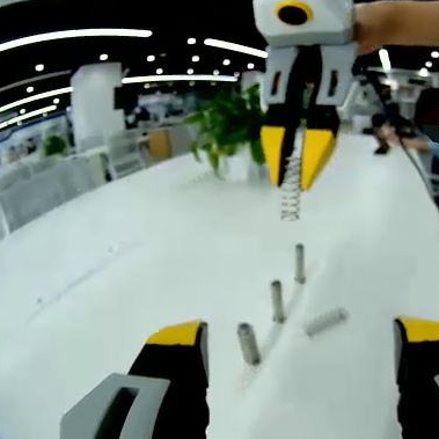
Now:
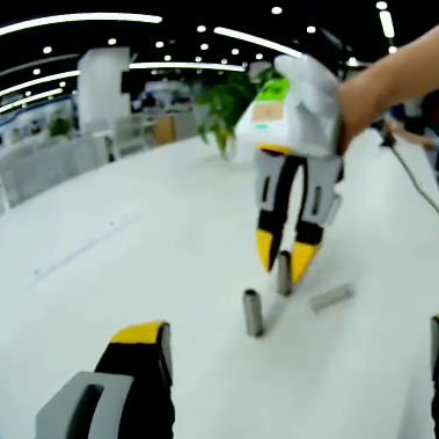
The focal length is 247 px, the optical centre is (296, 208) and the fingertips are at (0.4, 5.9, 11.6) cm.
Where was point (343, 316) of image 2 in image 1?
[337, 340]
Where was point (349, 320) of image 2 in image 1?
[342, 344]
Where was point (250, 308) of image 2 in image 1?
[245, 340]
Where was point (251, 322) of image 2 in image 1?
[247, 352]
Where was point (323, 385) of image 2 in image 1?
[317, 408]
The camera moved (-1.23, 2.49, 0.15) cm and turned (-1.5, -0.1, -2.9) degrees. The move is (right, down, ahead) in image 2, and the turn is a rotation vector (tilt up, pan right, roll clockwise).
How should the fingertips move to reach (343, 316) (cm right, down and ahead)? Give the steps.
Match in image 1: (337, 340)
Lens distortion: too large to triangulate
Depth ≈ 24.2 cm
Right of the camera ≈ 5.0 cm
Down from the camera ≈ 11.5 cm
From the fingertips = (right, down, depth) - fingertips = (5.0, 11.5, 24.2) - (0.4, 5.9, 11.6) = (4.6, 5.6, 12.6) cm
Between the fingers? no
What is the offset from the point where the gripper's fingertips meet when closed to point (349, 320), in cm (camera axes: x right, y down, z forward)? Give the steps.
Match in image 1: (342, 344)
Lens distortion: too large to triangulate
Depth ≈ 23.6 cm
Right of the camera ≈ 5.5 cm
Down from the camera ≈ 11.7 cm
From the fingertips = (right, down, depth) - fingertips = (5.5, 11.7, 23.6) - (0.4, 5.9, 11.6) = (5.1, 5.8, 12.0) cm
Between the fingers? no
